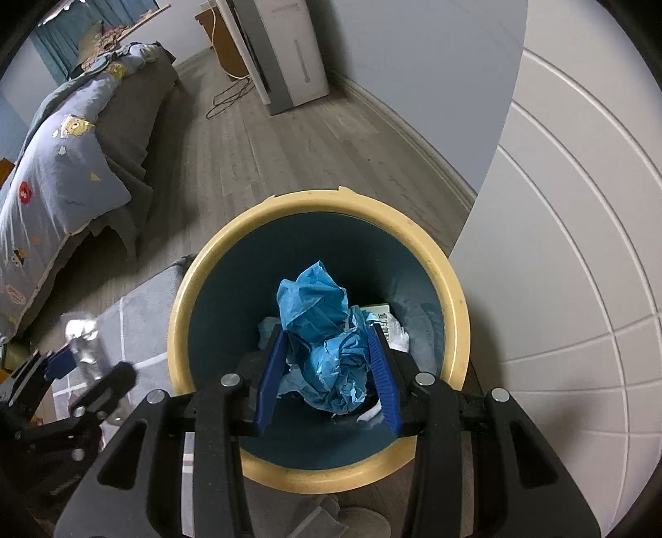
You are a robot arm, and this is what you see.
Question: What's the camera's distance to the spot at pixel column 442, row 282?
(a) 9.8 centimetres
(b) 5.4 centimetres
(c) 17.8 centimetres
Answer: c

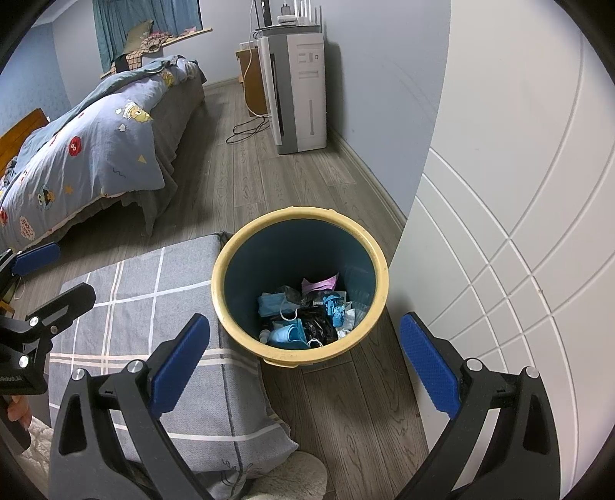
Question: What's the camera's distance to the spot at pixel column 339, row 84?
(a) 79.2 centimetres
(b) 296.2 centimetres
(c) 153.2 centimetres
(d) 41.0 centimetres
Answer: a

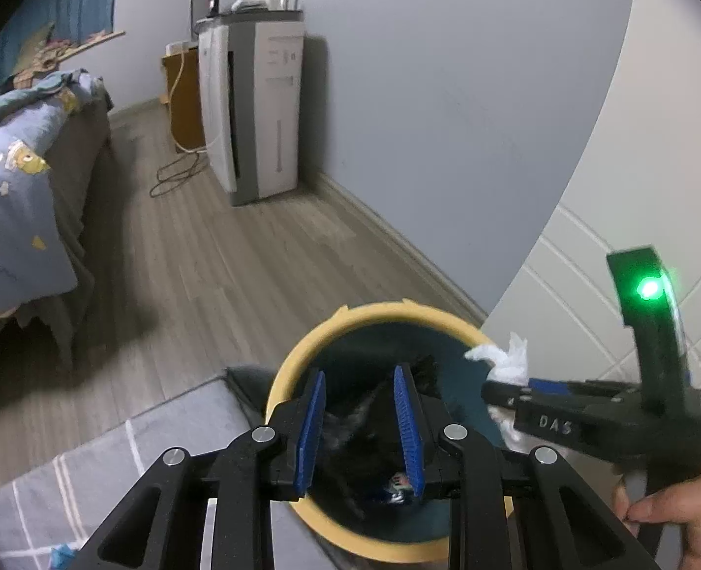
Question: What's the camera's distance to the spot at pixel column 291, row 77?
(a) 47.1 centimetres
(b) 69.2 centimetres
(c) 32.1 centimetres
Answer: b

